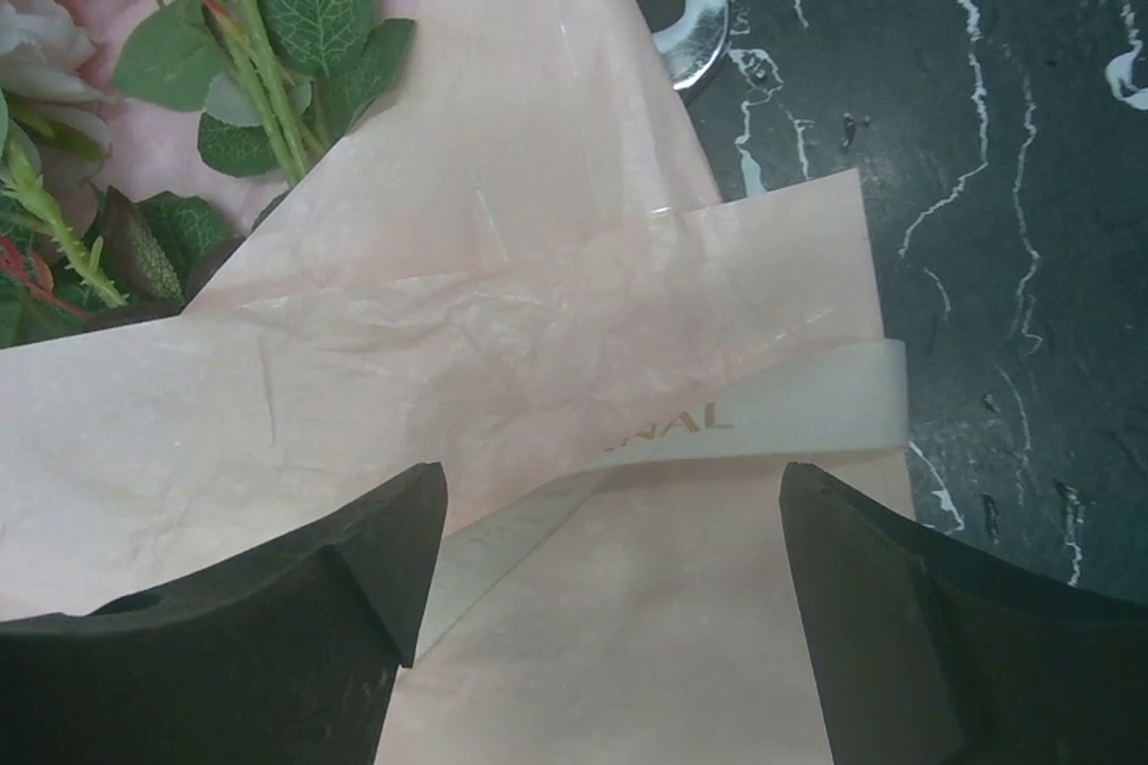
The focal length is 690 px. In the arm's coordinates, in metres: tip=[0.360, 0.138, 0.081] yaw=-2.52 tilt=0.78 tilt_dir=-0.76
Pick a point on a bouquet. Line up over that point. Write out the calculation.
Bouquet: pixel (72, 258)
Spot straight below the gripper: (632, 452)
Gap right in the image ≈ -0.160 m
Gap up in the image ≈ 0.050 m
Image right, in the arm's axes = (cos(yaw), sin(yaw)) = (cos(-2.52), sin(-2.52)) = (-0.813, -0.582)
Image up, in the arm's axes = (-sin(yaw), cos(yaw)) = (0.582, -0.813)
Move = gap right × image right + gap up × image up = -0.160 × (-0.813, -0.582) + 0.050 × (0.582, -0.813) = (0.159, 0.052) m
Target = tip + move = (0.360, 0.138) + (0.159, 0.052) = (0.519, 0.190) m
Length of the move = √(0.159² + 0.052²) = 0.167 m
Lined up to begin with (within 0.02 m)? 0.167 ≥ 0.02, so no
